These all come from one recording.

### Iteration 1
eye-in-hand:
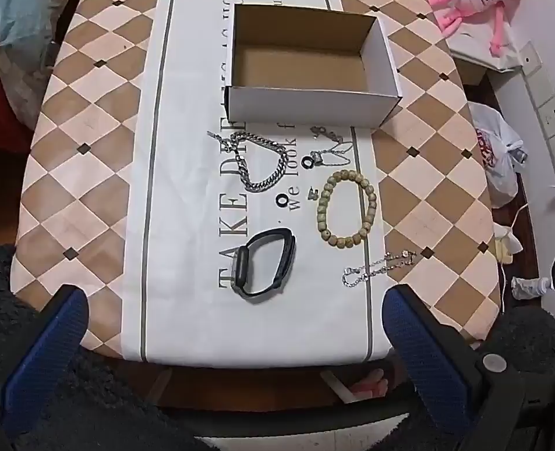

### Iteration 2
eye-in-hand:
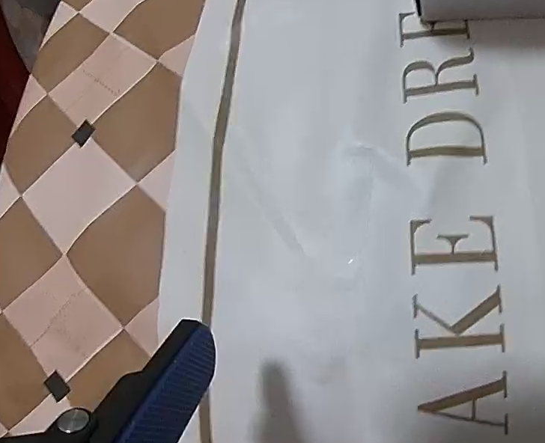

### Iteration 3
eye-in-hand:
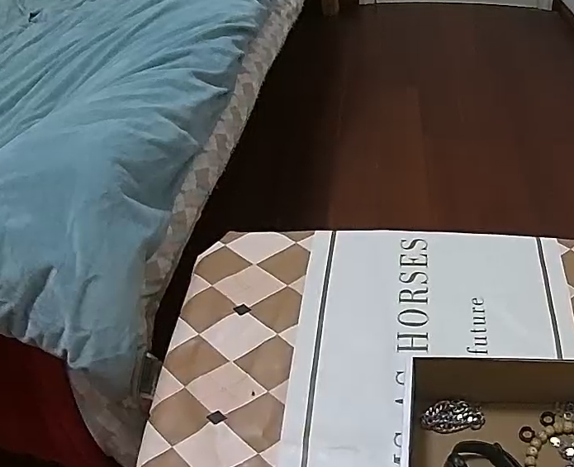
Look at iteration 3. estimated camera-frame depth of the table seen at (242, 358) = 46.8 cm
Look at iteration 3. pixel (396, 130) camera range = 146.6 cm
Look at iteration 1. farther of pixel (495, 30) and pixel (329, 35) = Pixel (495, 30)
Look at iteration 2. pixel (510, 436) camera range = 11.6 cm
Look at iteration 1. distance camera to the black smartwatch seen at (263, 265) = 35.0 cm
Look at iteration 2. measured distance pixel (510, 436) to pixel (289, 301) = 8.4 cm
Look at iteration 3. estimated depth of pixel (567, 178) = 121.5 cm
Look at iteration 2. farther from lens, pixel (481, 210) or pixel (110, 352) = Pixel (110, 352)
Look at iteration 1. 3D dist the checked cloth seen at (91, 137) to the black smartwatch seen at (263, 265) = 23.8 cm
